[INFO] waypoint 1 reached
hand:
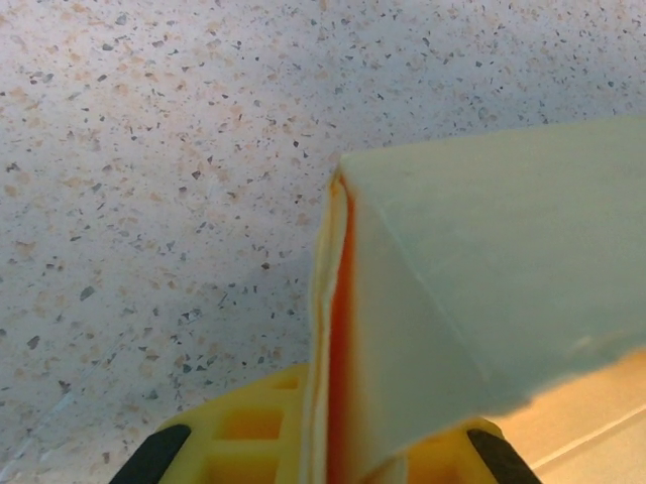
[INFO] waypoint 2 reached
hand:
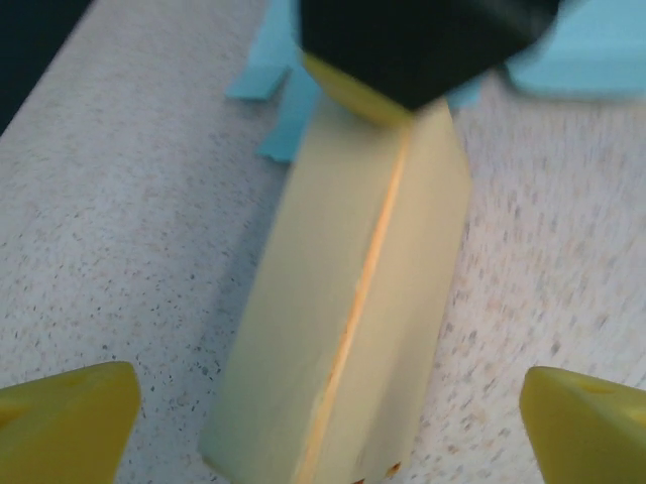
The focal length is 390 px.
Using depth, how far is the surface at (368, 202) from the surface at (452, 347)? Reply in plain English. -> Estimated: 113 mm.
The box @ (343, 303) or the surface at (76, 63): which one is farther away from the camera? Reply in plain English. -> My answer is the surface at (76, 63).
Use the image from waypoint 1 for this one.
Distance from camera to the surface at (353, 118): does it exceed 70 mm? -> yes
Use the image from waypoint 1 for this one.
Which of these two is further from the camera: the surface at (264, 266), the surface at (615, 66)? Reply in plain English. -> That would be the surface at (615, 66).
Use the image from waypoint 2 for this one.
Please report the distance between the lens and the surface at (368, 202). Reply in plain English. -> Estimated at 124 mm.
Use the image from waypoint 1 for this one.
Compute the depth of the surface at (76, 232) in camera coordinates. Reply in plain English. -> Somewhere near 119 mm.
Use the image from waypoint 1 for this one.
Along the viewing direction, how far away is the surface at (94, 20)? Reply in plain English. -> It's about 131 mm away.
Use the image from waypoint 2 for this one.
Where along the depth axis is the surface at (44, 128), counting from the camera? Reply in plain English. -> Depth: 377 mm.
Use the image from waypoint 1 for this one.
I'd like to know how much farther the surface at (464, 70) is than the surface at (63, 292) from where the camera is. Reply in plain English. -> Something like 52 mm.
